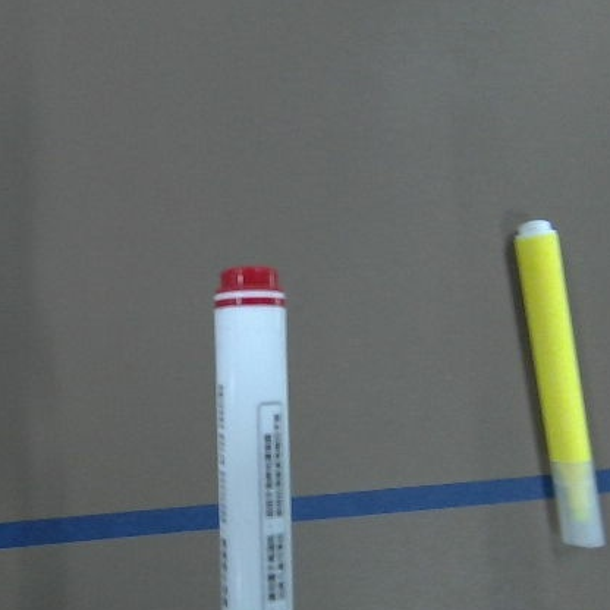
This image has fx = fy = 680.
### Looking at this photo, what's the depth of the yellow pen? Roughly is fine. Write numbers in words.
two hundred eighty-two millimetres

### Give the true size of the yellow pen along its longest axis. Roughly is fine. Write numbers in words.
one hundred thirty-nine millimetres

